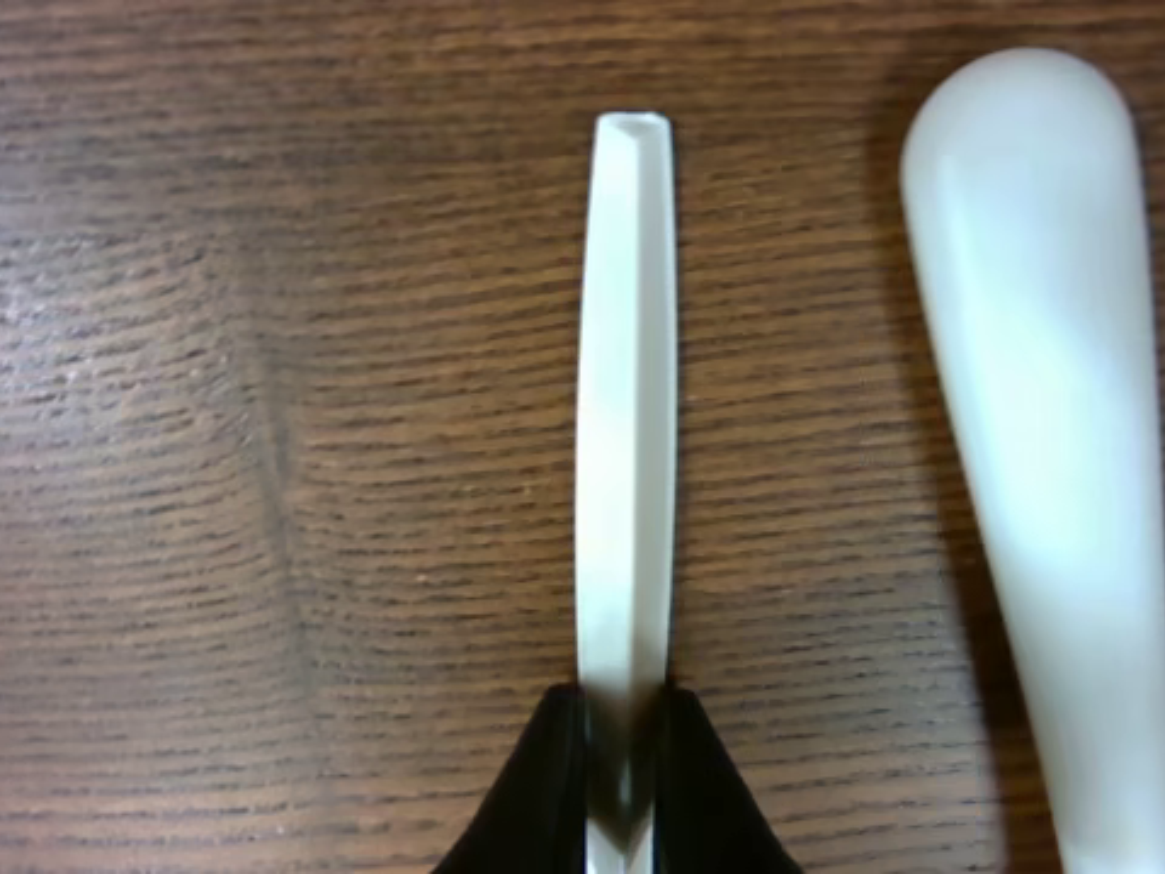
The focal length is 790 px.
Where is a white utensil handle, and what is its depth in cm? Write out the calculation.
Location: (1023, 185)
Edges: (968, 478), (1158, 451)
Span in pixels = √((1158 - 968)² + (478 - 451)²) = 192 px
True span ≈ 1.9 cm
Distance = focal length × true span / span in pixels = 790 × 1.9 / 192 = 7.8 cm
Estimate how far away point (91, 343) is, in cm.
8.8
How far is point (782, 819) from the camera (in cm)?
10.0
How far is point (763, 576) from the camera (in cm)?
9.4
